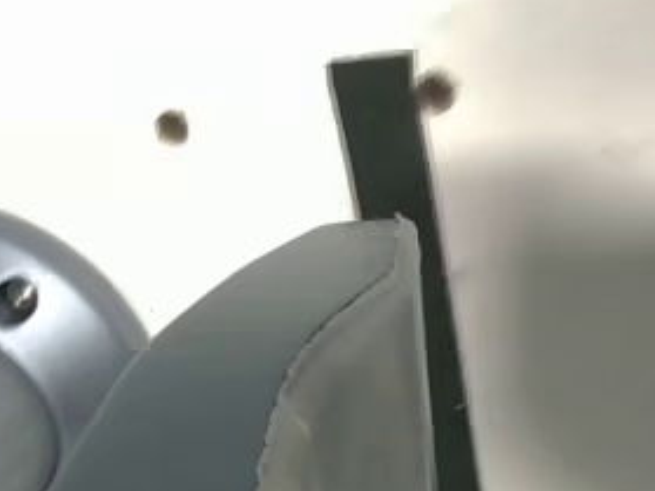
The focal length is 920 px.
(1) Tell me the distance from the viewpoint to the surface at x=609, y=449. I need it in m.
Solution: The camera is separated from the surface at x=609, y=449 by 0.235 meters.
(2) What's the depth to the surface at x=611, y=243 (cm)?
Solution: The distance between the lens and the surface at x=611, y=243 is 21.2 centimeters.
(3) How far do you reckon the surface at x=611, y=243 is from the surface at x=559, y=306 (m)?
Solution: Taking depth into account, the surface at x=611, y=243 and the surface at x=559, y=306 are 0.021 meters apart.
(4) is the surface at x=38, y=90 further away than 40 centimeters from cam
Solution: No
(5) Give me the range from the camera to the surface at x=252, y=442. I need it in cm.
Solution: The surface at x=252, y=442 is at a depth of 8.2 centimeters.
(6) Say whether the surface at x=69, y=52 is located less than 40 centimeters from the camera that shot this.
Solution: Yes
